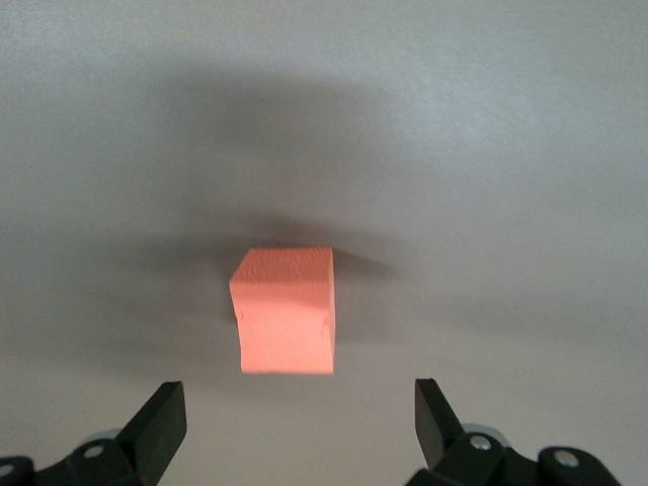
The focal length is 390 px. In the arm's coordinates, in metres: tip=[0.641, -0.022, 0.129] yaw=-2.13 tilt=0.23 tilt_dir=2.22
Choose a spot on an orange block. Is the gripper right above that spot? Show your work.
Orange block: pixel (281, 286)
Going straight down, the gripper lands at: (317, 305)
Offset right in the picture ≈ -0.021 m
Offset up in the picture ≈ 0.011 m
Picture right, in the arm's axes = (cos(yaw), sin(yaw)) = (cos(-2.13), sin(-2.13)) = (-0.531, -0.848)
Picture up, in the arm's axes = (-sin(yaw), cos(yaw)) = (0.848, -0.531)
Move = offset right * picture right + offset up * picture up = -0.021 * (-0.531, -0.848) + 0.011 * (0.848, -0.531) = (0.020, 0.012) m
New position = tip + move = (0.641, -0.022) + (0.020, 0.012) = (0.661, -0.010) m
Distance to move = sqrt(0.020^2 + 0.012^2) = 0.023 m
Lined up (within 0.02 m)? 0.023 >= 0.02, so no
